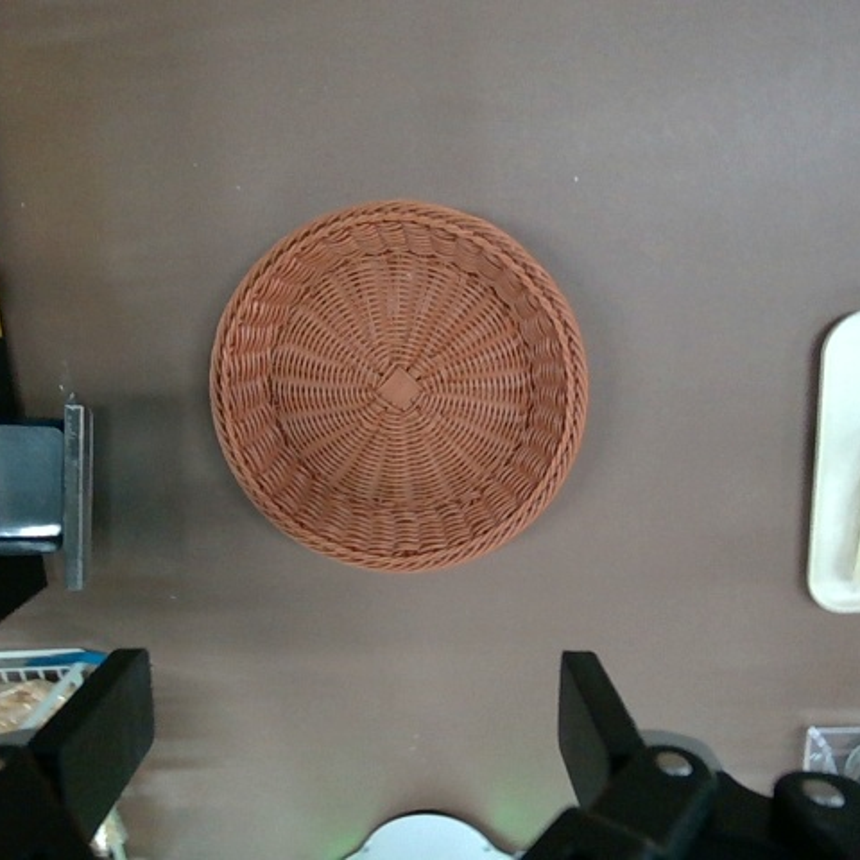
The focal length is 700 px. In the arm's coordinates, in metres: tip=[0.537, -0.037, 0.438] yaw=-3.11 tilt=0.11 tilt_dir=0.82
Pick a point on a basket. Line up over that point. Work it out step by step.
Basket: pixel (400, 384)
Going straight down, the gripper lands at: (435, 378)
Gap right in the picture ≈ -0.029 m
Gap up in the picture ≈ -0.005 m
Picture right, in the arm's axes = (cos(yaw), sin(yaw)) = (cos(-3.11), sin(-3.11)) = (-1.000, -0.032)
Picture up, in the arm's axes = (-sin(yaw), cos(yaw)) = (0.032, -1.000)
Move = gap right · picture right + gap up · picture up = -0.029 · (-1.000, -0.032) + (-0.005) · (0.032, -1.000) = (0.029, 0.006) m
New position = tip + move = (0.537, -0.037) + (0.029, 0.006) = (0.566, -0.031) m
Distance to move = √(0.029² + 0.006²) = 0.030 m
Lined up before moving (within 0.02 m)? 0.030 ≥ 0.02, so no
